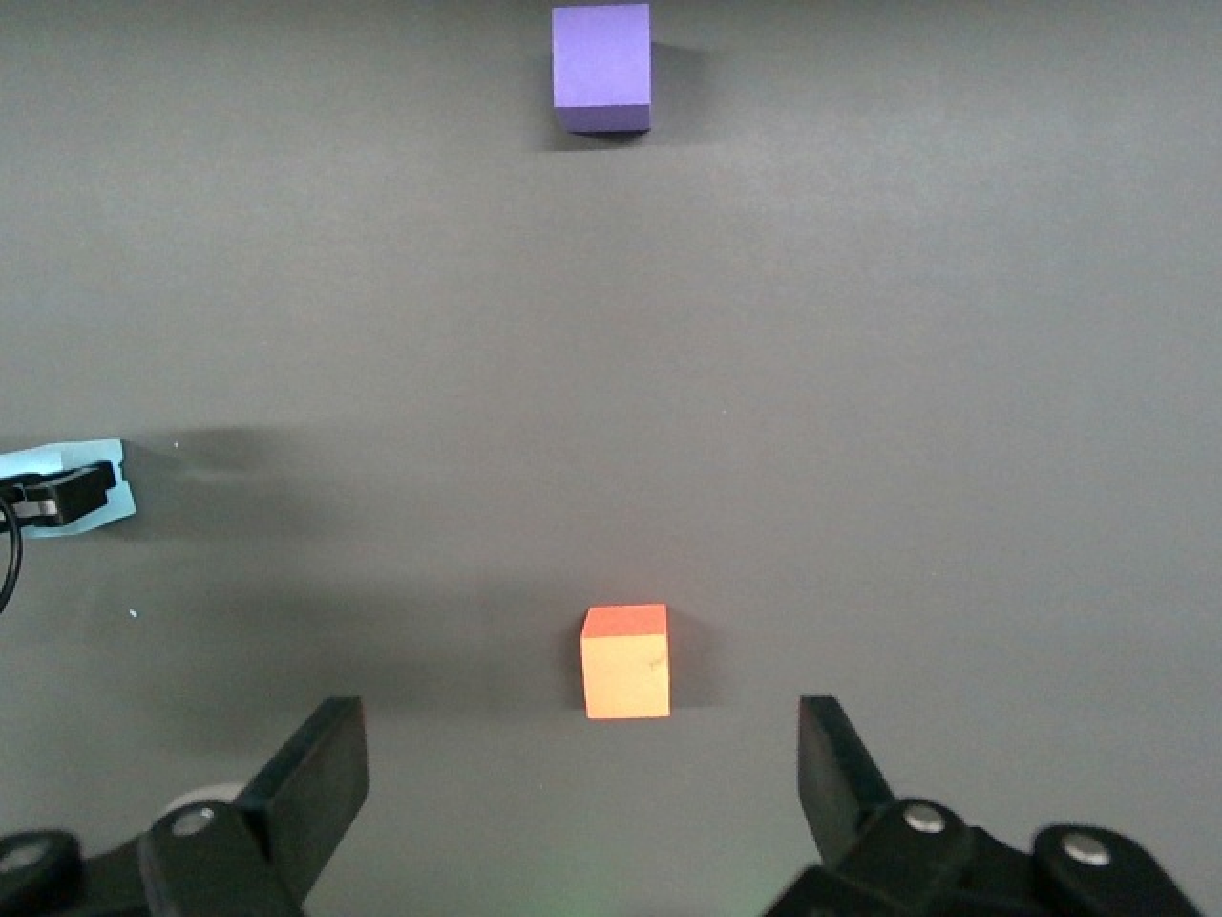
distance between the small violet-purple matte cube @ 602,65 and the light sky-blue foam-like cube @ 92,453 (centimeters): 47.5
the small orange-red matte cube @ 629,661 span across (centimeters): 6.3
